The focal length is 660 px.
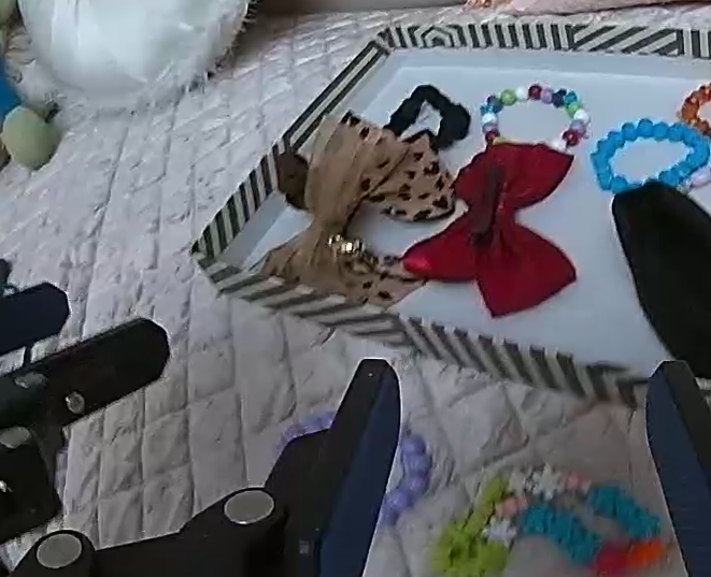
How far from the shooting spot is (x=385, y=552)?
0.823 ft

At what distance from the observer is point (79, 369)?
0.159 meters

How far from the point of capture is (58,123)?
746mm

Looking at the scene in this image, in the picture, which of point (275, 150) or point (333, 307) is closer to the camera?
point (333, 307)

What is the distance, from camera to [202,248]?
378 millimetres

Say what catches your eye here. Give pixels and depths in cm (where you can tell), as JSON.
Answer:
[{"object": "black pouch", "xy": [707, 293], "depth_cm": 21.4}, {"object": "red bow", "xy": [502, 229], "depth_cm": 31.5}, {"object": "multicolour bead bracelet", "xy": [551, 524]}, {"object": "purple bead bracelet", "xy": [413, 465]}, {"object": "striped tray", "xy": [540, 369], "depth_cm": 25.0}]

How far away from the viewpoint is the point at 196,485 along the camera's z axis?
310 mm

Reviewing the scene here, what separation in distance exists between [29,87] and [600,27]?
2.193ft

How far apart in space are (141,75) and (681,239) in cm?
52.8

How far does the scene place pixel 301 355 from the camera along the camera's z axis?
1.114 feet

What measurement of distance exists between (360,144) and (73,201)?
365mm

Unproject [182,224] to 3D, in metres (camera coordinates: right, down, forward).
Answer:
(-0.128, -0.044, 0.473)

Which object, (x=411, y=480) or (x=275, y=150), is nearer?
(x=411, y=480)

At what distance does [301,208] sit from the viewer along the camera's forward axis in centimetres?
37.4

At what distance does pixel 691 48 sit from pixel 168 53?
1.491ft

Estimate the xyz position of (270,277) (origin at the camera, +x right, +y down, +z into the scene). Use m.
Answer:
(-0.042, -0.005, 0.327)

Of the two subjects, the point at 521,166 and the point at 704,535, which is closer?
the point at 704,535

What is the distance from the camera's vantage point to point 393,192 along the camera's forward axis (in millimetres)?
339
